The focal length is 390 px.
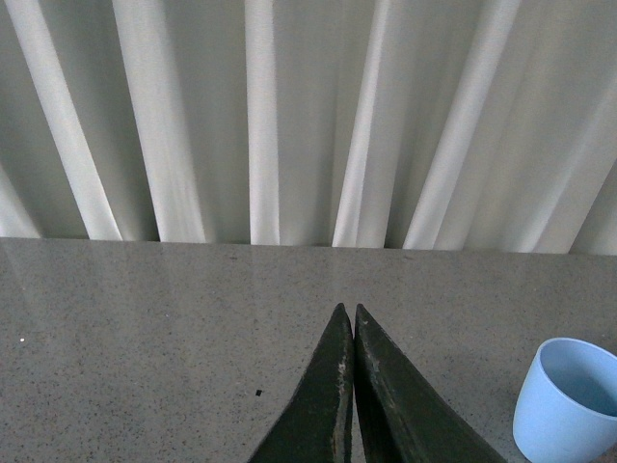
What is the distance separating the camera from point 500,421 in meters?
0.382

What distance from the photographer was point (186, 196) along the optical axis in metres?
0.587

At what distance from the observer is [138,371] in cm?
41.9

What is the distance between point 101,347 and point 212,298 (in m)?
0.144

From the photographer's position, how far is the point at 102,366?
0.425 m

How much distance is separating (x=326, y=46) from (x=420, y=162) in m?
0.221

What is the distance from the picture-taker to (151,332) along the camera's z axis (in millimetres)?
471

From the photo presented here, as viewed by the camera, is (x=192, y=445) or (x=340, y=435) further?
(x=192, y=445)

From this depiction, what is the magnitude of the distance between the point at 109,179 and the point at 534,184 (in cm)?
65.2

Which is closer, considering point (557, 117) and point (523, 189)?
point (557, 117)

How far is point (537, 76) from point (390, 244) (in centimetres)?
32.2

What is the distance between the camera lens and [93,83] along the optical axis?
0.507 metres

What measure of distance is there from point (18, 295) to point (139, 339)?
21.1 cm

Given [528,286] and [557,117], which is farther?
[528,286]

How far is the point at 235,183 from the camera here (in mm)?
616

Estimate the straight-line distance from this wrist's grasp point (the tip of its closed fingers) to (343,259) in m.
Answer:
0.514

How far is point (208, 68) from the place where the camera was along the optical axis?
1.675 ft

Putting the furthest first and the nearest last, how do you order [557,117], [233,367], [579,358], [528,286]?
[528,286] > [557,117] > [233,367] > [579,358]

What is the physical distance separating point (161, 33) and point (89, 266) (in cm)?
35.5

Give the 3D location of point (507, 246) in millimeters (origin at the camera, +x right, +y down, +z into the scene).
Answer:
(346, 16, 665)

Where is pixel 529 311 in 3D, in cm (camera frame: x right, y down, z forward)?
(30.3, 10.1, 52.2)

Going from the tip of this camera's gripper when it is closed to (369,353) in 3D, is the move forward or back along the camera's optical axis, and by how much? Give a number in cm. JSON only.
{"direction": "back", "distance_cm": 2.3}

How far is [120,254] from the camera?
0.614 m

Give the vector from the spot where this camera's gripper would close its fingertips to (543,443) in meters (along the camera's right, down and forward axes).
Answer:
(0.191, 0.154, 0.222)

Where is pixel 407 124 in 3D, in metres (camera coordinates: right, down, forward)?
(0.137, -0.155, 0.532)

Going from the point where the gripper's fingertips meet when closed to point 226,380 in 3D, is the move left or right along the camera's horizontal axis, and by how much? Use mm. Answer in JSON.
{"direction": "left", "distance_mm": 97}

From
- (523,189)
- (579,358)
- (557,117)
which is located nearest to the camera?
(579,358)
